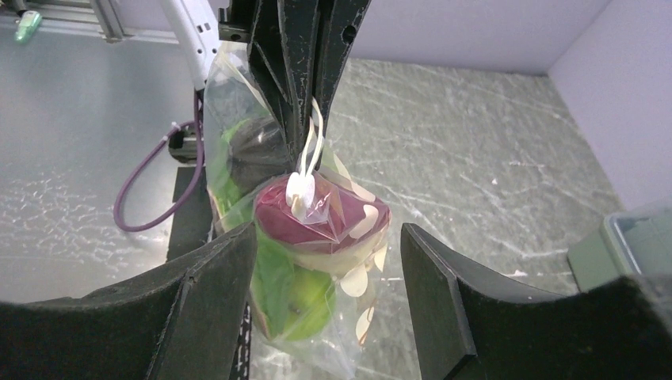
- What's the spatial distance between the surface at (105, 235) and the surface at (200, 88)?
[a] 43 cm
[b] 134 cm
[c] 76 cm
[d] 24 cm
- d
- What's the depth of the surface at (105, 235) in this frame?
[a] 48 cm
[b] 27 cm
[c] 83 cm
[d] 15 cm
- a
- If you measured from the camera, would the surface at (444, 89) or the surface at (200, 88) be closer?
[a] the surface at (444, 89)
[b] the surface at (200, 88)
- b
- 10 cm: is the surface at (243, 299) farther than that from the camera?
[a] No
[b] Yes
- b
